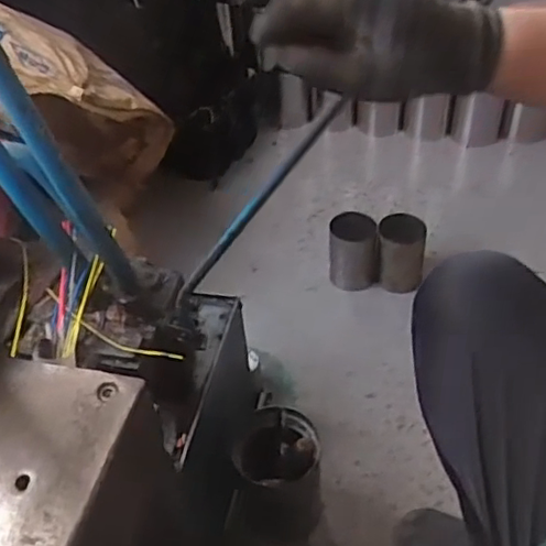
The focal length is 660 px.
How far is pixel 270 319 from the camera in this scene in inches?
48.09

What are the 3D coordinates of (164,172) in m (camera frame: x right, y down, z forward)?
(-0.251, -0.233, 1.526)

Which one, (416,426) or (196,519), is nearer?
(196,519)

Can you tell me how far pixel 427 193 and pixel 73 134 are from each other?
755 millimetres

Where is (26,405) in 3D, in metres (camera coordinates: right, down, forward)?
(-0.223, 0.120, 0.604)

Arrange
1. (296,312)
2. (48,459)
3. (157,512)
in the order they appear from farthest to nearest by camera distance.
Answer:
(296,312), (157,512), (48,459)

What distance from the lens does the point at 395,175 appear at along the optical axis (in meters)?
1.589

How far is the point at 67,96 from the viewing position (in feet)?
3.452

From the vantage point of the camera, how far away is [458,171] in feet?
5.239

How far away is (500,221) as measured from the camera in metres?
1.399

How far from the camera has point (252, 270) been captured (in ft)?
4.318

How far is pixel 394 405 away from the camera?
42.88 inches

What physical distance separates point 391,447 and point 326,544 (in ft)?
0.609

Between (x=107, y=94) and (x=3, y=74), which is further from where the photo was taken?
(x=107, y=94)

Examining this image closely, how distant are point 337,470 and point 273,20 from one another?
74.6 centimetres

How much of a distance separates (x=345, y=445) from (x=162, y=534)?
309mm

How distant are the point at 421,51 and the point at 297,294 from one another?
2.916 feet

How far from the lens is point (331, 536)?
93.1 centimetres

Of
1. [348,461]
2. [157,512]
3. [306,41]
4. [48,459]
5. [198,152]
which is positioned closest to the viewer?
[306,41]

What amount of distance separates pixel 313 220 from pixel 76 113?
1.823ft

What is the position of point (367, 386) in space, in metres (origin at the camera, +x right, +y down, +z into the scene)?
(0.159, 0.193, 1.117)

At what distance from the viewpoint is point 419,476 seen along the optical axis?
39.32 inches

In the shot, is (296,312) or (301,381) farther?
(296,312)
